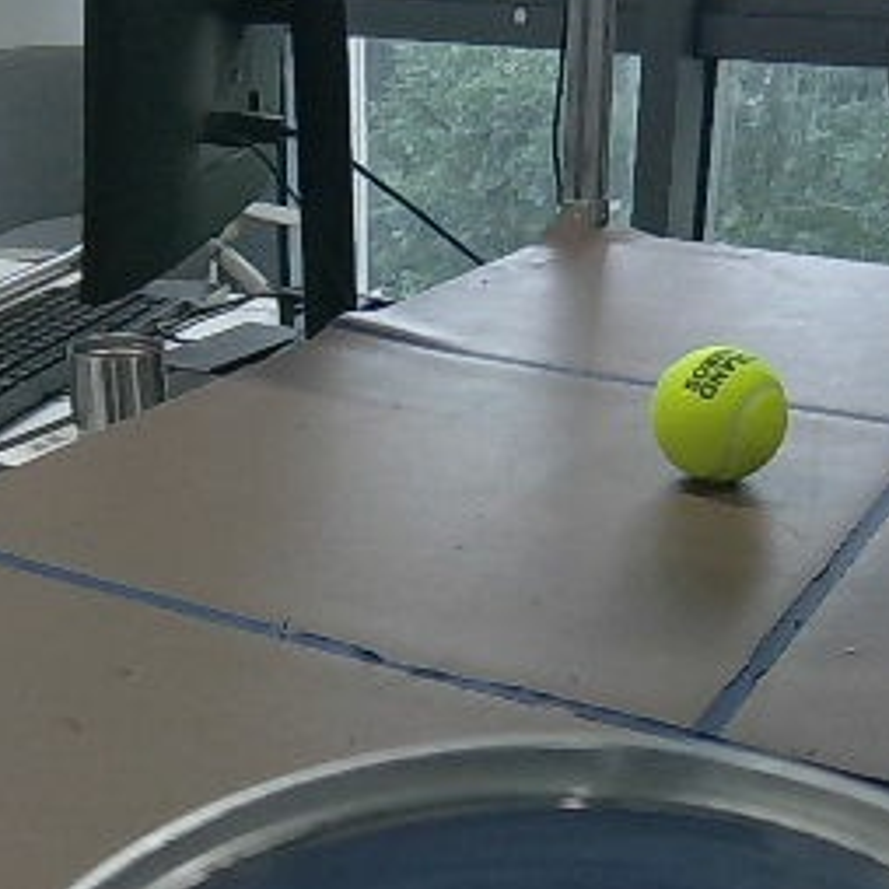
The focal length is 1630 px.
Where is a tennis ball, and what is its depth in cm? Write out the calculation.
Location: (719, 400)
Endpoints: (652, 414), (785, 414)
Span in pixels = 785 − 652 = 133 px
Actual span ≈ 6.4 cm
Depth = focal length × actual span ÷ span in pixels = 1630 × 6.4 ÷ 133 = 78.4 cm
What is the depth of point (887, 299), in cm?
117.9
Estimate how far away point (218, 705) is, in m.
0.59
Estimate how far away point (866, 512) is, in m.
0.79
